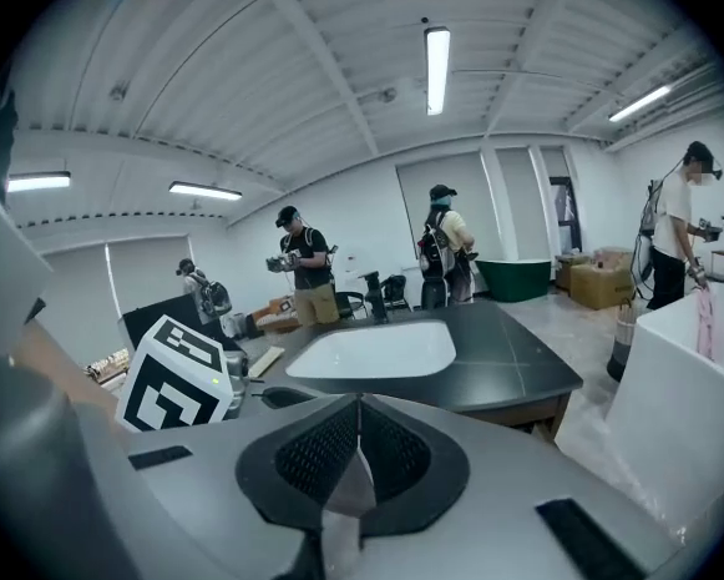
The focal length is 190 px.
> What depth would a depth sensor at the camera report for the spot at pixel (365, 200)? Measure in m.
From the viewpoint of this photo, the spot at pixel (365, 200) is 3.21 m away.
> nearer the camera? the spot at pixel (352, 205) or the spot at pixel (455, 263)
Out of the spot at pixel (352, 205) and the spot at pixel (455, 263), closest to the camera is the spot at pixel (455, 263).
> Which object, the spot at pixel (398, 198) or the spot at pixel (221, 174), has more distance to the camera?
Of the spot at pixel (398, 198) and the spot at pixel (221, 174), the camera is farther from the spot at pixel (398, 198).
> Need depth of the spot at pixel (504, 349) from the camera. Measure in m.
From where the picture was taken, the spot at pixel (504, 349) is about 0.33 m away.
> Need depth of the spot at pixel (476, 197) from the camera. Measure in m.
The camera is separated from the spot at pixel (476, 197) by 2.84 m.
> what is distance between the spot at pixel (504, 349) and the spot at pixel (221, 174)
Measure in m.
The actual distance between the spot at pixel (504, 349) and the spot at pixel (221, 174) is close to 3.31 m.
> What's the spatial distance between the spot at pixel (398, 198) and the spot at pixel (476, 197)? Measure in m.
The actual distance between the spot at pixel (398, 198) and the spot at pixel (476, 197) is close to 1.40 m.
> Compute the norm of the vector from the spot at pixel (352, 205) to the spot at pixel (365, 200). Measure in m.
The distance separating the spot at pixel (352, 205) and the spot at pixel (365, 200) is roughly 0.26 m.
